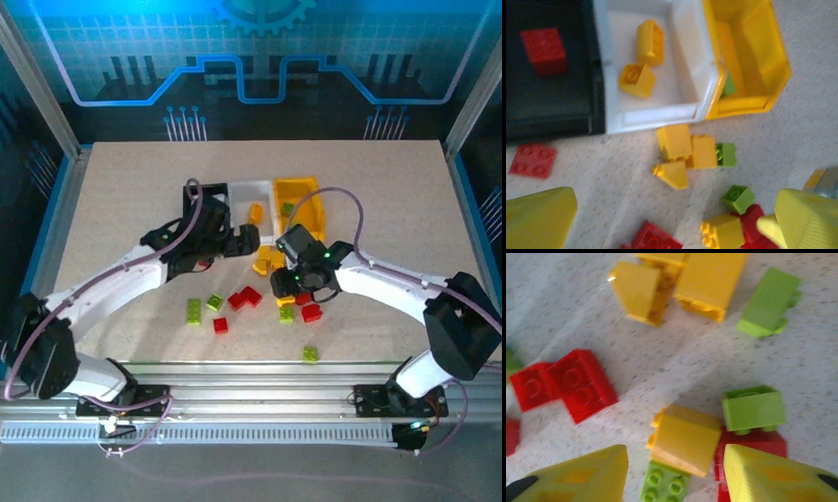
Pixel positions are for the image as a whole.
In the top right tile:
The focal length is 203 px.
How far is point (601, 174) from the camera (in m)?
0.231
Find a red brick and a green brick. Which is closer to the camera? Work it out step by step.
Red brick: at (543, 44), depth ≈ 19.5 cm
Green brick: at (729, 86), depth ≈ 28.0 cm
Compare the depths: 19.5 < 28.0
Closer to the camera: red brick
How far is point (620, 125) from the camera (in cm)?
21.1
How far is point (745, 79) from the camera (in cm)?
32.7
